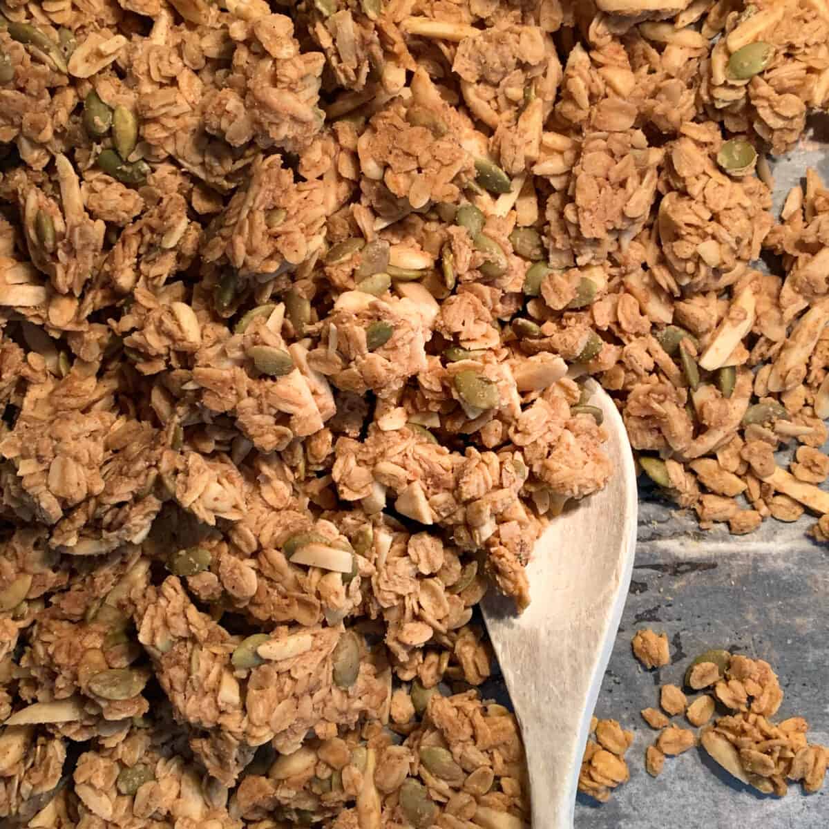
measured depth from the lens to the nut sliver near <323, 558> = 38 cm
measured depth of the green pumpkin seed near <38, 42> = 38 cm
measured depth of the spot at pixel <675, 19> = 42 cm
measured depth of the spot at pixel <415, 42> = 41 cm
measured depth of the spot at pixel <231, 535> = 39 cm
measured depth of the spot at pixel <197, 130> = 38 cm
